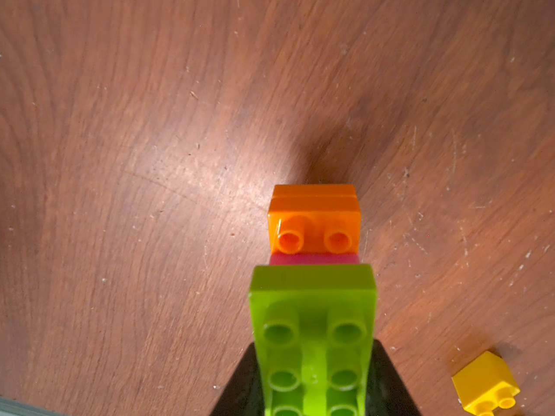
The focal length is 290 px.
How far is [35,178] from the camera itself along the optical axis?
0.16m

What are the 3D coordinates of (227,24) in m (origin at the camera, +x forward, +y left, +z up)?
(0.113, 0.018, 0.066)

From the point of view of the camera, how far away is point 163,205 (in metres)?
0.15

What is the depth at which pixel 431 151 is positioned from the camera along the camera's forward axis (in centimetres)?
12.2

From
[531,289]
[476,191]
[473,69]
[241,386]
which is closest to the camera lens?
[241,386]

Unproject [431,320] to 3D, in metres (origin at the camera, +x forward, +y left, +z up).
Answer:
(0.168, -0.094, -0.063)

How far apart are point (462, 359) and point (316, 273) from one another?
17.1cm

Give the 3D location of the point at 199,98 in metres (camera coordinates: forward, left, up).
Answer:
(0.128, 0.032, 0.043)

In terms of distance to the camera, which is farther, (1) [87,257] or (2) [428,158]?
(1) [87,257]

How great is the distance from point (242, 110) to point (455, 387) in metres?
0.21

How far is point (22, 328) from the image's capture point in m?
0.21

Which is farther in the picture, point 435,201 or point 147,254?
point 147,254

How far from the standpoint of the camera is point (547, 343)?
0.544 feet

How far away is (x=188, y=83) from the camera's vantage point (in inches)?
4.96

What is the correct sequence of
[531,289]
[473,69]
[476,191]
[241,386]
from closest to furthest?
[241,386] < [473,69] < [476,191] < [531,289]

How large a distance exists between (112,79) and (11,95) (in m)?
0.04

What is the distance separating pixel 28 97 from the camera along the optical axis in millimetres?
139

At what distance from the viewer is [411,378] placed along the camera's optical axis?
19.6 centimetres

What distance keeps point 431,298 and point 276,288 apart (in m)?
0.13

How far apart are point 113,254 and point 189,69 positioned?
0.11 meters

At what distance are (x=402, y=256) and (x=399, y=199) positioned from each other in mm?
32

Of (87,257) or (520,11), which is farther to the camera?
(87,257)

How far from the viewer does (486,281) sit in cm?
15.0
